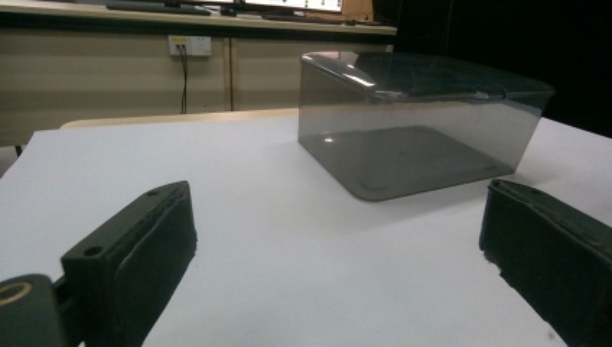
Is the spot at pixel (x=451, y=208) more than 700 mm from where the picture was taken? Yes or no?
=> no
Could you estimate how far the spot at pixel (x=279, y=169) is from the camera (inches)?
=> roughly 12.9 in
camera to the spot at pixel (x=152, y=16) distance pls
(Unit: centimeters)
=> roughly 118.7 cm
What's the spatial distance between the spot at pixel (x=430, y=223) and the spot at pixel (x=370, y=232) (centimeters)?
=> roughly 5.8 cm
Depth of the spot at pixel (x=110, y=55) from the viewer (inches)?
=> roughly 48.2 in
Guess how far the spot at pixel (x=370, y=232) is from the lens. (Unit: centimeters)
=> roughly 25.2 cm
